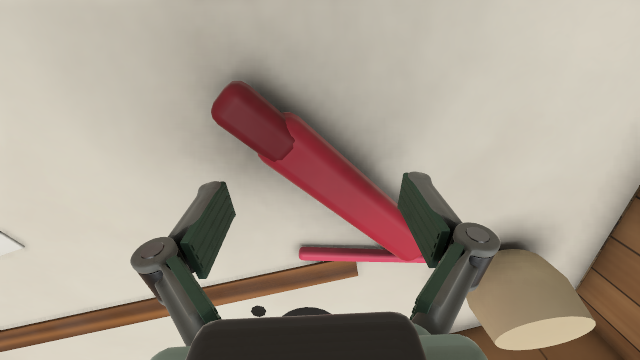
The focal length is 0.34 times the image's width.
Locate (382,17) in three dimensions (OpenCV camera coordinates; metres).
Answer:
(0.034, -0.087, 0.127)

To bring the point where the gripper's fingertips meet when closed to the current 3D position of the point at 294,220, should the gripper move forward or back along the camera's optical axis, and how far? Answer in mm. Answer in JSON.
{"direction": "forward", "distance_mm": 64}

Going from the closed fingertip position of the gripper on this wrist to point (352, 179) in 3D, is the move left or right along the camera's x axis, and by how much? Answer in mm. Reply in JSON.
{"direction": "right", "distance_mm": 24}

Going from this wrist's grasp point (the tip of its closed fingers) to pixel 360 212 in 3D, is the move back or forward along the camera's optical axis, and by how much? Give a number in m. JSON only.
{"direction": "forward", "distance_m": 0.031}

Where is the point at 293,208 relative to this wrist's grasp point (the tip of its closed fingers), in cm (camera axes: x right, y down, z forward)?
(-1.9, 1.5, 5.7)

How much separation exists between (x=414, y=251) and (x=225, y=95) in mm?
181

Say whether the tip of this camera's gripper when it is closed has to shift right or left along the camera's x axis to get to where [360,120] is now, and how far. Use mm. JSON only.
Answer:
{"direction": "right", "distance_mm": 30}

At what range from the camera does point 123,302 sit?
23.4 centimetres

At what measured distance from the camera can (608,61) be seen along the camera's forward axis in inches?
6.11

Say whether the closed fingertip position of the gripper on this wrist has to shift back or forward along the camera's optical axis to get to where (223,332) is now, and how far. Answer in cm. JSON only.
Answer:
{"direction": "back", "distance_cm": 10.4}

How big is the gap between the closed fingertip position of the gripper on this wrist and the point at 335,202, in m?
0.03

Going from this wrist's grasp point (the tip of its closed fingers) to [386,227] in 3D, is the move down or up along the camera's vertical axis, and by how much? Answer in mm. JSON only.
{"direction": "down", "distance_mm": 28}

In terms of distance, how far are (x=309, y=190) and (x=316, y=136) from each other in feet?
0.12

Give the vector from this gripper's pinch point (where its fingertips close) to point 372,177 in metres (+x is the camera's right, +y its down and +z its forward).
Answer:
(0.044, -0.010, 0.049)

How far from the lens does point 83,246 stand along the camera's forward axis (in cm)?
19.0

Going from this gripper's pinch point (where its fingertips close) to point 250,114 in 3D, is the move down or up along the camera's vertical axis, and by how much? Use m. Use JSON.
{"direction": "up", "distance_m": 0.041}

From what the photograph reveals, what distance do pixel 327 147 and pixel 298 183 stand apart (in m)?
0.03

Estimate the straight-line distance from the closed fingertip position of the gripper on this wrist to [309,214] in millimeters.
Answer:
66

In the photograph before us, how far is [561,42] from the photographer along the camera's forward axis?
0.476 feet

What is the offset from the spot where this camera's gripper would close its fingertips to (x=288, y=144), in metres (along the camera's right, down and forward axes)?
(-0.015, -0.028, -0.005)
